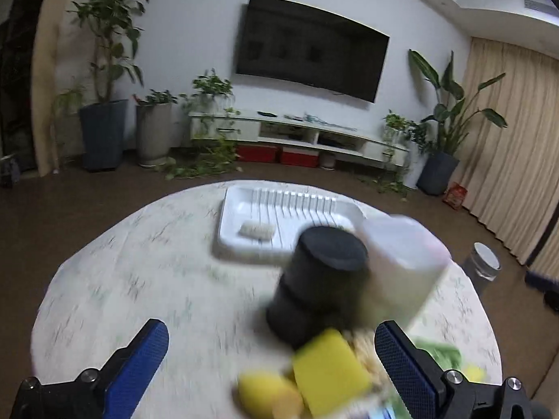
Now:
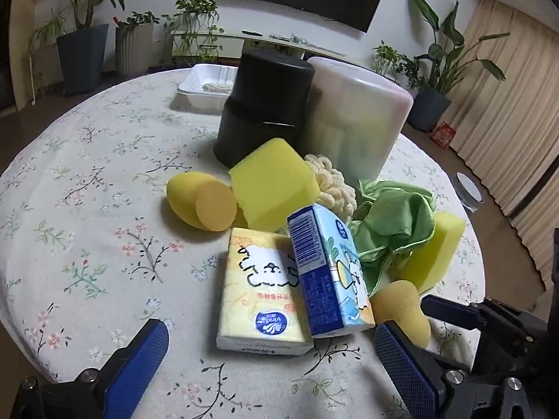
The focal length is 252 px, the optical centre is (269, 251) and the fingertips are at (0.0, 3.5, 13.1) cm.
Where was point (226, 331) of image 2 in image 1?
out of view
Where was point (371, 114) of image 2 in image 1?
[413, 287]
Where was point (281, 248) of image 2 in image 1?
out of view
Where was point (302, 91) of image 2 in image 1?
[354, 283]
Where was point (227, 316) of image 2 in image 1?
out of view
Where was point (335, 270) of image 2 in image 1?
out of view
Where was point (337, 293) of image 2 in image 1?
out of view
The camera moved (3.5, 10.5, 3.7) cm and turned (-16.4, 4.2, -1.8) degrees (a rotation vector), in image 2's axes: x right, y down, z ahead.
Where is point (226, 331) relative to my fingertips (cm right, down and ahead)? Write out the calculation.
Match in image 1: out of view, so can't triangulate
Estimated depth ≈ 11.9 cm
Right of the camera ≈ -2.2 cm
Down from the camera ≈ 4.0 cm
Offset = (right, down, depth) − fingertips = (-2.2, 4.0, 11.9) − (0.0, 3.5, 13.1) = (-2.2, 0.5, -1.2) cm
Between the fingers? maybe
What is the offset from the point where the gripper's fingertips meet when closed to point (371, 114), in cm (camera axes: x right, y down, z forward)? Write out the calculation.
Match in image 1: (413, 287)
Lens distortion: too large to triangulate
Estimated depth ≈ 19.4 cm
Right of the camera ≈ 9.4 cm
Down from the camera ≈ -12.7 cm
Offset = (right, down, depth) − fingertips = (9.4, -12.7, 19.4) − (0.0, 3.5, 13.1) = (9.4, -16.2, 6.3) cm
Between the fingers? no
